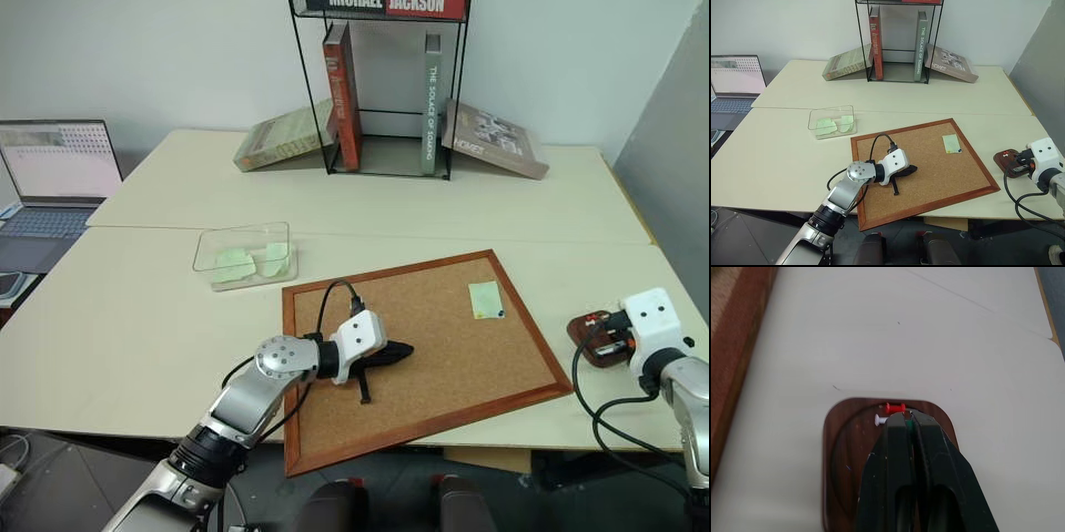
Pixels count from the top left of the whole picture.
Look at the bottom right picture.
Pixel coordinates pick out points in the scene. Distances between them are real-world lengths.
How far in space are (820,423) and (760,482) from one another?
4.5 centimetres

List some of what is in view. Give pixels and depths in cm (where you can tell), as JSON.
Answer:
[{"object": "red pin", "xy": [895, 408]}, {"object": "dark reddish-brown tray", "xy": [844, 471], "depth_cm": 12.0}, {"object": "white pin", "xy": [880, 419]}]

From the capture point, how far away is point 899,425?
0.078 m

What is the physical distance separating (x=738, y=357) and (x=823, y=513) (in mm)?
101

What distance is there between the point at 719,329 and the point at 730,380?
39 mm

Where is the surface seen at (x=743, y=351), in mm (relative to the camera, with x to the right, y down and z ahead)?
(-86, -29, 131)

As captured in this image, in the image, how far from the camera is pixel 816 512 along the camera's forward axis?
4.49 inches

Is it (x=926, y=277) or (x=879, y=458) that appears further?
(x=926, y=277)

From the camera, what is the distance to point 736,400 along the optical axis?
122 mm

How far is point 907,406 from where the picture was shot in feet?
0.502

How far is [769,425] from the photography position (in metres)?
0.125

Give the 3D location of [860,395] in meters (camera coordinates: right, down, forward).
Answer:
(-0.017, -0.003, 0.157)

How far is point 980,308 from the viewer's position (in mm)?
274

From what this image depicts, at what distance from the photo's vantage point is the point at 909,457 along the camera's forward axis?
2.52 inches

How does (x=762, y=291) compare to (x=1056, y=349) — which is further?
(x=1056, y=349)

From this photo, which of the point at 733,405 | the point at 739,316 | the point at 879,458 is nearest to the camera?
the point at 879,458

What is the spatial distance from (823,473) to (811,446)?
20mm

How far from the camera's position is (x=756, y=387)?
0.432 ft
